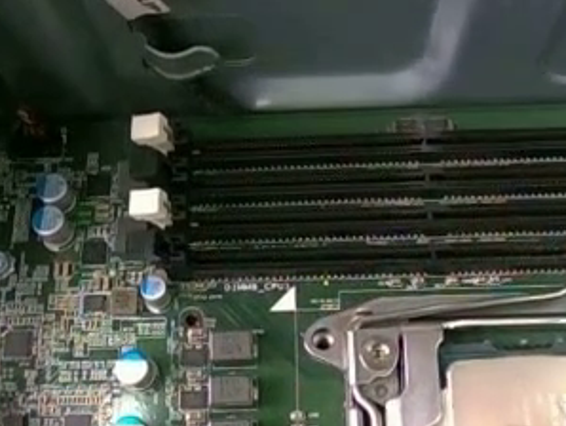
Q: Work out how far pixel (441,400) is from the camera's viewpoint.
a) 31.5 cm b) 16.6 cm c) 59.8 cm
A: b
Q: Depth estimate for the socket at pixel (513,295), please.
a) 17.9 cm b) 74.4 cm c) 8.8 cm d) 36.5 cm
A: a
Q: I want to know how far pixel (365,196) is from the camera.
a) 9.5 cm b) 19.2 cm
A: b
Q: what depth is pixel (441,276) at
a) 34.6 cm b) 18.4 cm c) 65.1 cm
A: b
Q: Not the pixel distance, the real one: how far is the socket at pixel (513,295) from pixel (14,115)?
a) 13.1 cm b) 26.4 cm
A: a
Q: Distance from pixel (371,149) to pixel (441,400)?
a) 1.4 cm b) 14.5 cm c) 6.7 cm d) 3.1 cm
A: c
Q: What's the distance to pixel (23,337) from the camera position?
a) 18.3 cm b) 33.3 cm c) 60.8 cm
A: a
